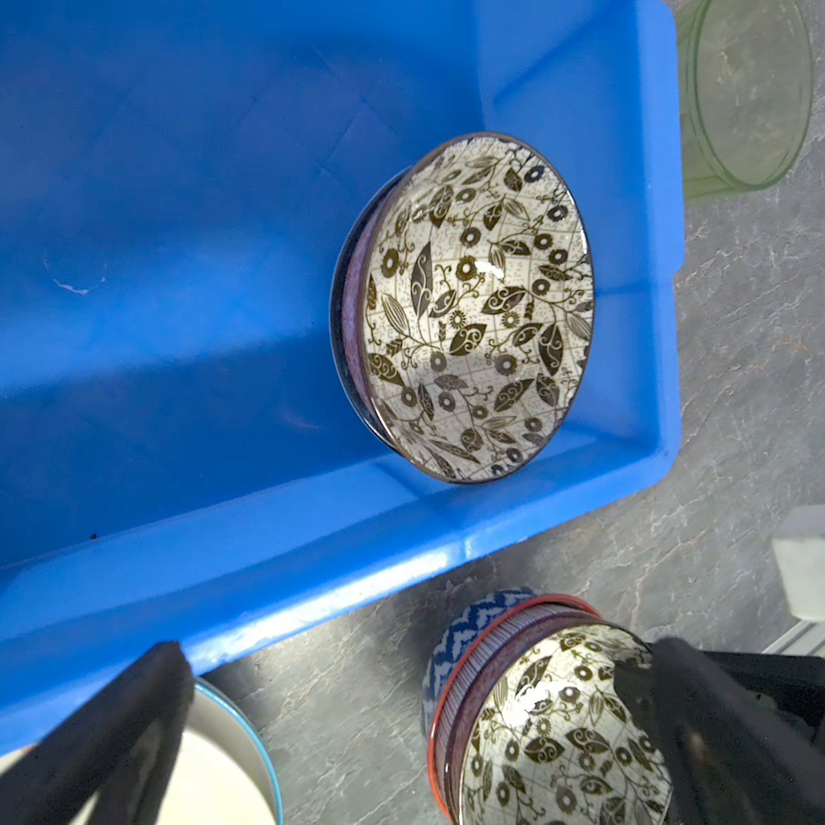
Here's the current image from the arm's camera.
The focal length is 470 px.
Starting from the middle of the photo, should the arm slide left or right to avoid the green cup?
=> Left
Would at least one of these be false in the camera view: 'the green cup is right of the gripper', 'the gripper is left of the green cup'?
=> No
